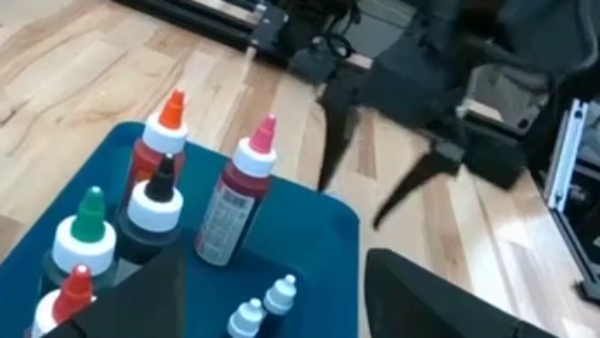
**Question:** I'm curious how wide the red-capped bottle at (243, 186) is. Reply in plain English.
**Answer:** The red-capped bottle at (243, 186) is roughly 1.3 in across.

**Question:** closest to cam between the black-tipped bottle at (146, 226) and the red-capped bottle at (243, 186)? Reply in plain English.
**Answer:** Of the black-tipped bottle at (146, 226) and the red-capped bottle at (243, 186), nearest the camera position is the black-tipped bottle.

